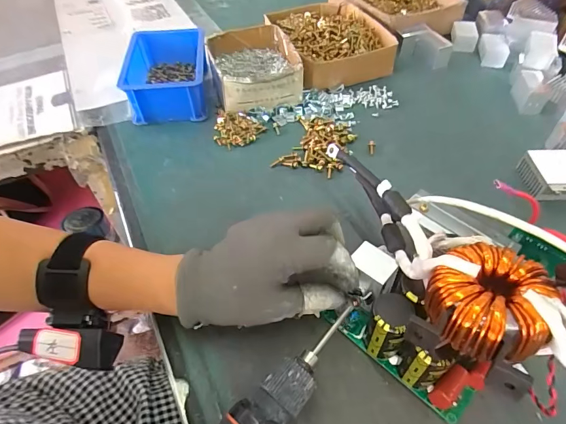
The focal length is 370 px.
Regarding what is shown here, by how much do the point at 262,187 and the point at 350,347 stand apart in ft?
0.65

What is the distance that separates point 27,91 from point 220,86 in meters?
0.28

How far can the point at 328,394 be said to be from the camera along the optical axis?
0.27 metres

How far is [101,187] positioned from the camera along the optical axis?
53.5 cm

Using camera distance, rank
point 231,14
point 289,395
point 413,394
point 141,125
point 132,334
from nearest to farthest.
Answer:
point 289,395 < point 413,394 < point 141,125 < point 231,14 < point 132,334

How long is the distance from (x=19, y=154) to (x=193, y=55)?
0.26 meters

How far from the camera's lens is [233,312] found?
270mm

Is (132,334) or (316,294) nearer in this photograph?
(316,294)

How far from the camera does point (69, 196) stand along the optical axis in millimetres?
507

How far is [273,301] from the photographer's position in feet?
0.87

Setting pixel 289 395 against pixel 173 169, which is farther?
pixel 173 169

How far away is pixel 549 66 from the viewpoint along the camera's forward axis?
0.49 meters

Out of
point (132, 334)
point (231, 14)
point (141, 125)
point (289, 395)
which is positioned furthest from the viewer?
point (132, 334)

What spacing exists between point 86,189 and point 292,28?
37.1 centimetres

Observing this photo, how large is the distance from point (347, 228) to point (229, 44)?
1.063 ft

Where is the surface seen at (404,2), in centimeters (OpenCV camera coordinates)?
(21.2, -36.6, 66.5)

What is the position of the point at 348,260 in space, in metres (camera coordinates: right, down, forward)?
(0.046, 0.035, 0.261)

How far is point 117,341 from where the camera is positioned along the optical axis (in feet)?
0.98

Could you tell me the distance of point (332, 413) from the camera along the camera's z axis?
0.26 meters

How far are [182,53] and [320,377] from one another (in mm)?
467

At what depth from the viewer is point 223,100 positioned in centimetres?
47.7

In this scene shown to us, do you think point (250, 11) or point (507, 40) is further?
point (250, 11)

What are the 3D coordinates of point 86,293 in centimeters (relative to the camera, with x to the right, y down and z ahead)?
(-14.5, 6.0, 27.7)
